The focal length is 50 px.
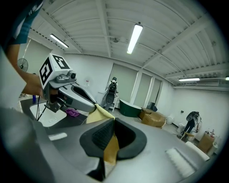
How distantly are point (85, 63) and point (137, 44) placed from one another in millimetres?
3043

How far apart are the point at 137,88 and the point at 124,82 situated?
2.724ft

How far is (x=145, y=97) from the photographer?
315.6 cm

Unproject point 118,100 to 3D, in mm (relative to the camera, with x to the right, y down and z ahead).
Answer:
(270, 476, 3246)

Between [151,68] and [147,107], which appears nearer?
[151,68]

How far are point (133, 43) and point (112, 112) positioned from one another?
2.84 meters

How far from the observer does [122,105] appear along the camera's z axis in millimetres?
2595

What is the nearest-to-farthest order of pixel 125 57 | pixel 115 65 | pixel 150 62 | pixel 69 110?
pixel 69 110 → pixel 150 62 → pixel 125 57 → pixel 115 65

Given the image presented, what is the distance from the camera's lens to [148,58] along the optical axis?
2.09 metres

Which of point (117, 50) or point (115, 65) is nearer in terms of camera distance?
point (117, 50)

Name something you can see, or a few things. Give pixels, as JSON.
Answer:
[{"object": "yellow towel", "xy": [111, 146]}]

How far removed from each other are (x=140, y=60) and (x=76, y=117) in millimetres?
3348

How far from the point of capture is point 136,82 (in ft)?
9.98

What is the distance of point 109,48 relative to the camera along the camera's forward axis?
2009 mm

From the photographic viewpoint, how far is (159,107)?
3.04 m

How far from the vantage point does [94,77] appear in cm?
304.5

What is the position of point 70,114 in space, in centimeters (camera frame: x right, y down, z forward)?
(-48.1, 24.6, 47.0)

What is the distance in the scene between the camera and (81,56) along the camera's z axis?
2932 millimetres
